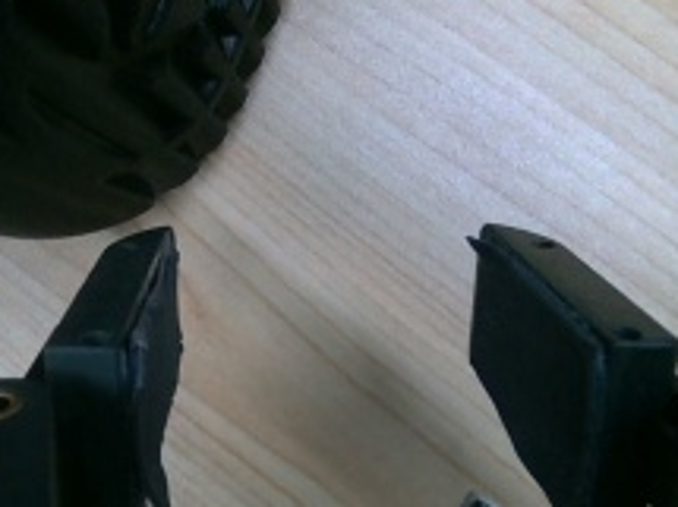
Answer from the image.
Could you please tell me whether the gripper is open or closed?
Open

The table seen at (550, 42) to pixel (525, 174), how far? Round it.
3 centimeters.

Camera distance of the table seen at (550, 42)? Round it.
15 centimeters.

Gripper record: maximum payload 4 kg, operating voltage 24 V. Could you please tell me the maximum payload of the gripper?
The gripper's maximum payload is 4 kg.

Judging by depth only, is pixel (449, 222) nearer to the viewer than pixel (162, 259)? Reply YES or NO.
NO.

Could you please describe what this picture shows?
A robot gripper's two black fingers are spread apart over a light wood-grain surface, with a black, chunky-treaded object resembling a tire at the upper left.

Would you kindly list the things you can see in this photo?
Two black gripper fingers, a black treaded object, a wooden surface, and a small partly visible object at the bottom edge

Which of the two, pixel (666, 338) or pixel (578, 225), is further from the camera?
Pixel (578, 225).

